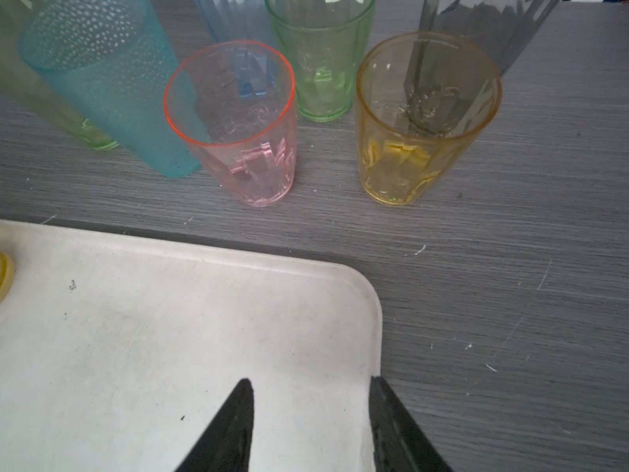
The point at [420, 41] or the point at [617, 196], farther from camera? Between the point at [420, 41] and the point at [617, 196], the more distant from the lens is the point at [617, 196].
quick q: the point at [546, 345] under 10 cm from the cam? No.
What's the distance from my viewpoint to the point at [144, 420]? The camera is separated from the point at [144, 420] by 18.6 cm.
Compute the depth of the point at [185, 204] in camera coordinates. The scene depth at the point at [185, 204] is 24.8 cm.
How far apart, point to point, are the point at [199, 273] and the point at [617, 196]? The actual distance between the point at [199, 273] and the point at [617, 196] is close to 35.3 cm.
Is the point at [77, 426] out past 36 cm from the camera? No.
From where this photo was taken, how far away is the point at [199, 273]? The point at [199, 273] sits 22.1 cm from the camera.
